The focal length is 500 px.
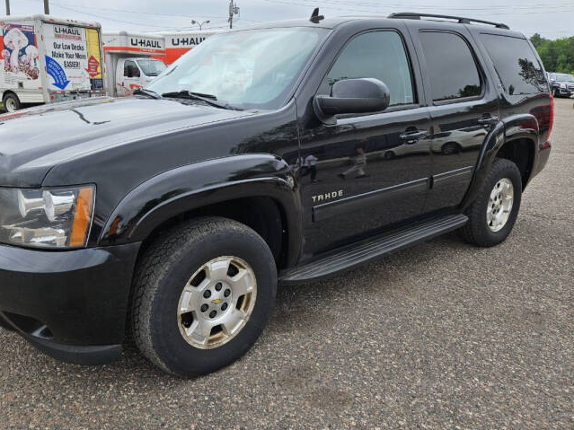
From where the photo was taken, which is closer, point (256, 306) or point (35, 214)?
point (35, 214)

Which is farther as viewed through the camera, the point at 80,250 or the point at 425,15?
the point at 425,15

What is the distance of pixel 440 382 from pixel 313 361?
0.62 m

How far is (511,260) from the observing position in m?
4.16

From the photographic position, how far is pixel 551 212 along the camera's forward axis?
5.69m

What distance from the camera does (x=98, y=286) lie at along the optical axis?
2.01 m

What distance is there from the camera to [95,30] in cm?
1556

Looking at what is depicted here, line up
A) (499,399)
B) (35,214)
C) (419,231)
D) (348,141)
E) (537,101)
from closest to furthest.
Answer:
(35,214) < (499,399) < (348,141) < (419,231) < (537,101)

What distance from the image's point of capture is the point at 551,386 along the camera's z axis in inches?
99.6

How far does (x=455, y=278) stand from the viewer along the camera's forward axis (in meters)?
3.77

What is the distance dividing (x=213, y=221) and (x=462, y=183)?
87.0 inches

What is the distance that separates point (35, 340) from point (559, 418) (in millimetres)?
2283

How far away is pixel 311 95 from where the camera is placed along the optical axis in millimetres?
2708

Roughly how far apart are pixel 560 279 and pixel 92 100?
3.55m

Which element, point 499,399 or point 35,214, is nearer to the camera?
point 35,214

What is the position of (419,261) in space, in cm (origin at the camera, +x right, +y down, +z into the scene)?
(105, 37, 408)

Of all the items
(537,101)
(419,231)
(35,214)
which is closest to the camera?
(35,214)

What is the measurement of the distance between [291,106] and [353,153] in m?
0.49

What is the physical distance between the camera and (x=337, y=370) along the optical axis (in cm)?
259

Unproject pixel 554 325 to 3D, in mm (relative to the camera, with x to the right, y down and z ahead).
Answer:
(1599, 659, 3135)

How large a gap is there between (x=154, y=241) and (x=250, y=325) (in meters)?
0.68

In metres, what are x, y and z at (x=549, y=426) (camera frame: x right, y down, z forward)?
(1.11, 0.90, 2.24)

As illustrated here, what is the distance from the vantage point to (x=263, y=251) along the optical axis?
2510 mm
